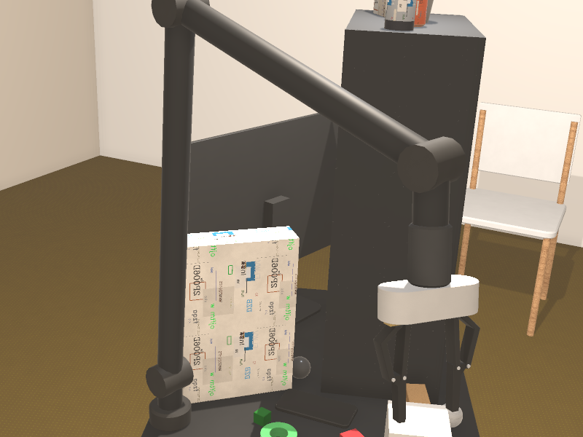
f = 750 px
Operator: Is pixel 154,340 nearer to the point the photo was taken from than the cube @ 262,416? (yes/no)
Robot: no
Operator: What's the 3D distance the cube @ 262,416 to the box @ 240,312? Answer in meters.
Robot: 0.19
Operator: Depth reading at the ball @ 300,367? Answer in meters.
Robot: 1.45
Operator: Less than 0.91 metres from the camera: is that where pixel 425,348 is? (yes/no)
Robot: no
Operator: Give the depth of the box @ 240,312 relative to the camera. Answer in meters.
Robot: 1.34
